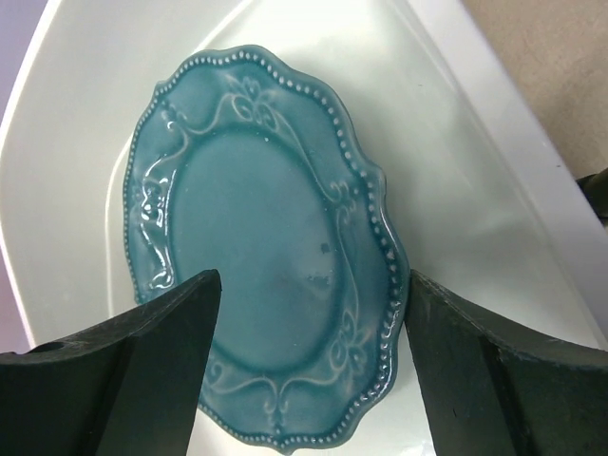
am i right that the spot at (199, 327) is further from camera than the spot at (389, 19) -> Nope
Can you tell me whether the spot at (259, 192) or the spot at (592, 51) is closer to the camera? -> spot at (592, 51)
Which sits in front relative to the camera, the spot at (2, 290) or the spot at (370, 166)? -> spot at (370, 166)
I want to know how far the spot at (484, 252) is from the camera. Use cm. Digits only. -> 14.8
Judging from the image, how far is the spot at (389, 19) from the spot at (592, 51) in cm? Digits only. -> 7.2
